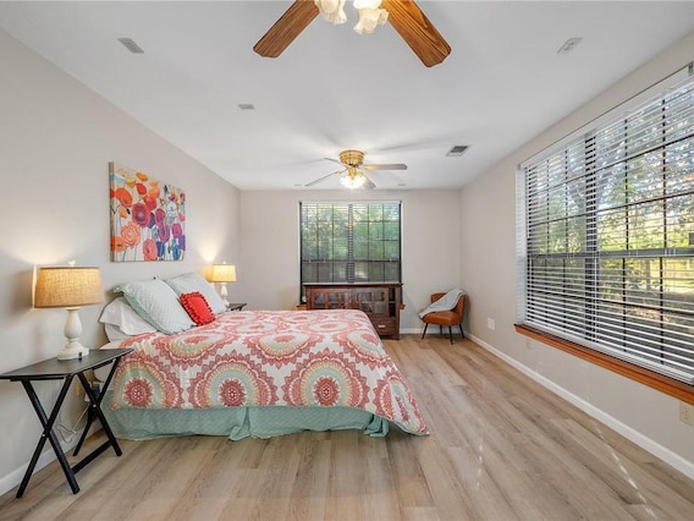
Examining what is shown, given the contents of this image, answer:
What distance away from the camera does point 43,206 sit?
6.57 ft

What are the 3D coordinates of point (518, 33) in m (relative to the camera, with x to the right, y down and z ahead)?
(0.95, -1.26, 1.80)

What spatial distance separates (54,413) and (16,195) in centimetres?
122

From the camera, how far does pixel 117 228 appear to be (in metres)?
2.58

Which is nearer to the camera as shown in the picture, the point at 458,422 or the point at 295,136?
the point at 458,422

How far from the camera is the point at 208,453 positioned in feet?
6.98

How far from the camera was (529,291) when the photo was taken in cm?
362

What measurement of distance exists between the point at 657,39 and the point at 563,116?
0.97 meters

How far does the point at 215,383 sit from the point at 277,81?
6.93 ft

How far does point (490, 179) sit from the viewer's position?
4.36 m

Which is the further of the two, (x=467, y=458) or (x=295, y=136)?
(x=295, y=136)

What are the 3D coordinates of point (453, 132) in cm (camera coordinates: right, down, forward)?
(103, -123, 314)

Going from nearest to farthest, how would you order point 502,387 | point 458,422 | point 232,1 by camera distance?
1. point 232,1
2. point 458,422
3. point 502,387

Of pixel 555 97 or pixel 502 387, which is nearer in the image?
pixel 555 97

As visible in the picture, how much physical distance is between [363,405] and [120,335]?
1849mm

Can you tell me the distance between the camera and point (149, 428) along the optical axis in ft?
7.58

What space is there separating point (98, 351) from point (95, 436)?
71 centimetres

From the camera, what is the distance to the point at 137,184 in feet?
9.23

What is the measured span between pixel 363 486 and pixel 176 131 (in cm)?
324

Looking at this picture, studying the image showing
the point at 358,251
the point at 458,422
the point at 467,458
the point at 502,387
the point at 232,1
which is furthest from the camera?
the point at 358,251

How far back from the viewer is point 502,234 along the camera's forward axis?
13.1ft

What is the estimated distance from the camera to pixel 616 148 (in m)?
2.40

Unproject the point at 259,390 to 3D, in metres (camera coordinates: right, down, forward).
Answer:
(-0.59, 0.89, 2.22)
